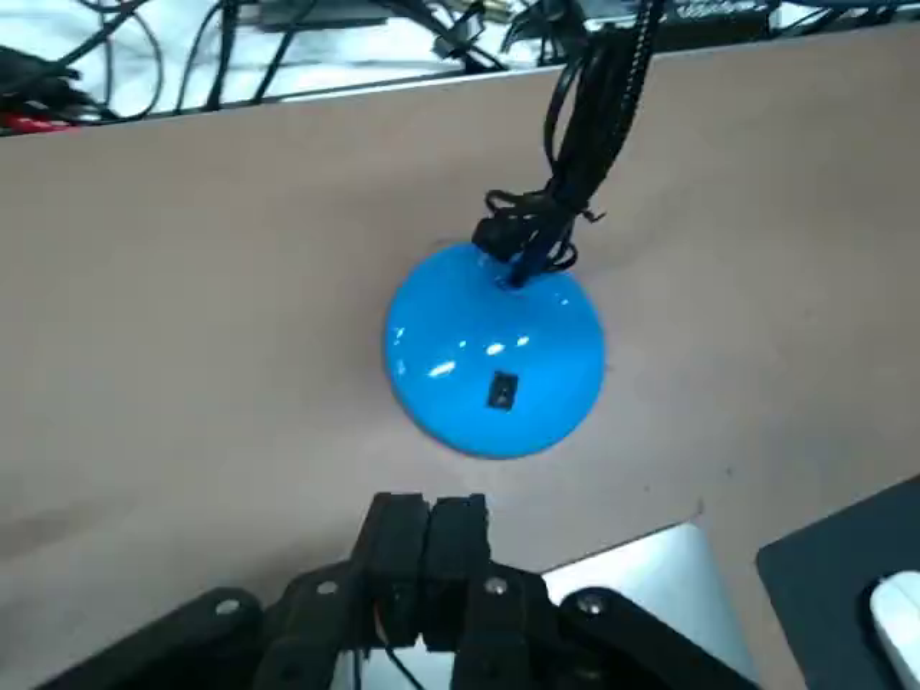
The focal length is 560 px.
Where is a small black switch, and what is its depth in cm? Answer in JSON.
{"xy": [500, 390], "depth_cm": 30.6}
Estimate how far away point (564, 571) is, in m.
0.313
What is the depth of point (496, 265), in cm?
34.3
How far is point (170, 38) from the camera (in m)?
0.374
